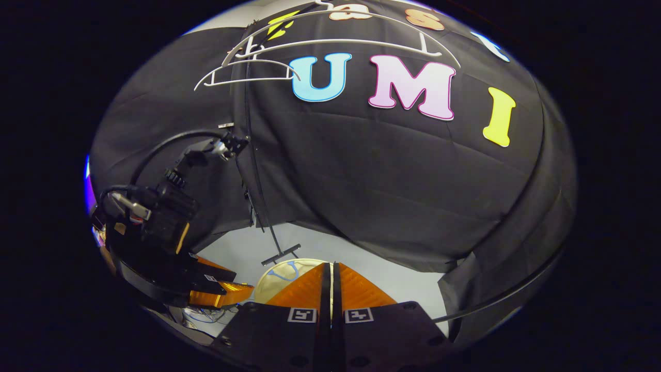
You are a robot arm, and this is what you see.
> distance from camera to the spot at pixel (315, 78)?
59.3 cm
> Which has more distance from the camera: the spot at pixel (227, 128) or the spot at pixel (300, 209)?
The spot at pixel (300, 209)
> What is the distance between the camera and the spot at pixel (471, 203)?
58.7 cm
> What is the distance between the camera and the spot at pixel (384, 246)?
101.1 cm
